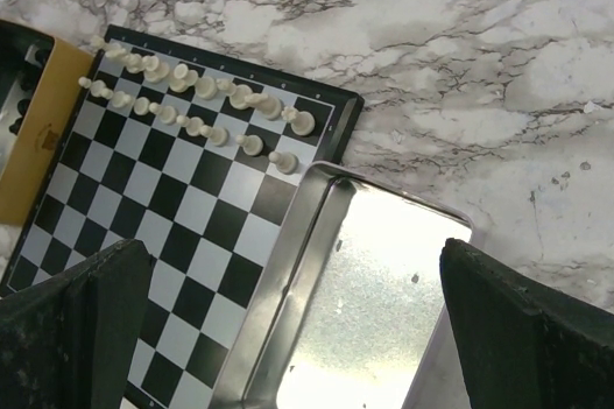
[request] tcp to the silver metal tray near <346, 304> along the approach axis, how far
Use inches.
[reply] ~3.1 in
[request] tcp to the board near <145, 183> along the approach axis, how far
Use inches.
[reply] ~7.7 in
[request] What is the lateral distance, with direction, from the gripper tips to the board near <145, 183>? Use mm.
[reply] left 134 mm
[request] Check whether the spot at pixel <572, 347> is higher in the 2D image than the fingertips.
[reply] no
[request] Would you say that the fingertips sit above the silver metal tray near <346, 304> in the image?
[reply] yes
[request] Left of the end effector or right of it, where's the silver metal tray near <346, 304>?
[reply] right
